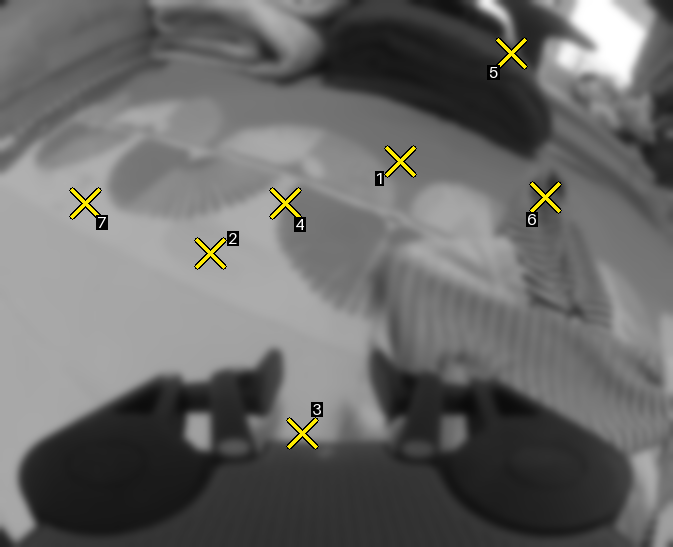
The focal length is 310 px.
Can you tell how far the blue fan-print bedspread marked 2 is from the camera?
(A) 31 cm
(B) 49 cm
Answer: A
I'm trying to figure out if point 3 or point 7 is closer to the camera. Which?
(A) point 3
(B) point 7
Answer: A
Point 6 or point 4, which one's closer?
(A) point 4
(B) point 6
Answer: A
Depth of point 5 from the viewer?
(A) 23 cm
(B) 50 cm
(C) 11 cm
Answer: B
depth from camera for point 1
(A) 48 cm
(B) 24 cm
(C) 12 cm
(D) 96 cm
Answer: A
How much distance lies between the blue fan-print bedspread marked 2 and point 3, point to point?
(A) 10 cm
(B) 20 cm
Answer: B
